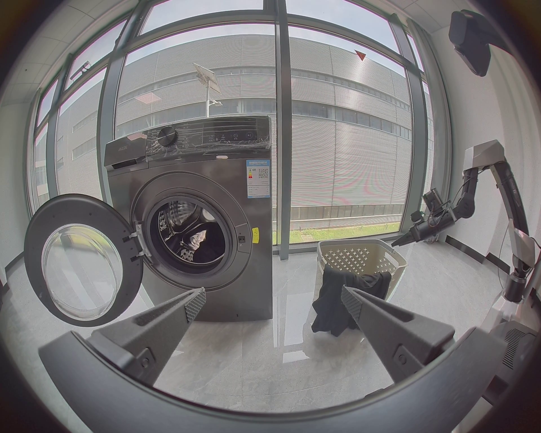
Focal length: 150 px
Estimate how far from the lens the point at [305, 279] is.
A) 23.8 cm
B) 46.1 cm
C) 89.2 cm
C) 89.2 cm

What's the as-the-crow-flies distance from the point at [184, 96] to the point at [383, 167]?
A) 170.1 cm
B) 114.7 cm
A) 170.1 cm

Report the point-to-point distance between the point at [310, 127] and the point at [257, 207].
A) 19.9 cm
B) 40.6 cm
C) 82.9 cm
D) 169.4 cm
C) 82.9 cm

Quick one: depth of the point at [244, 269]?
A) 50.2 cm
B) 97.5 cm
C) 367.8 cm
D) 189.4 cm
A) 50.2 cm

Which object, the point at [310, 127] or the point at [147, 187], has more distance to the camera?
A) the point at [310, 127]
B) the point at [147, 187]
A) the point at [310, 127]

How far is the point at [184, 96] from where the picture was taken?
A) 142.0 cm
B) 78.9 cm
B) 78.9 cm

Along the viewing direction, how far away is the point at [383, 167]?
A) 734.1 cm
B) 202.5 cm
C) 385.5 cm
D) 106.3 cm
D) 106.3 cm

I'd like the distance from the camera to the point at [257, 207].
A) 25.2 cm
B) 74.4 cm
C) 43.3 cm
C) 43.3 cm

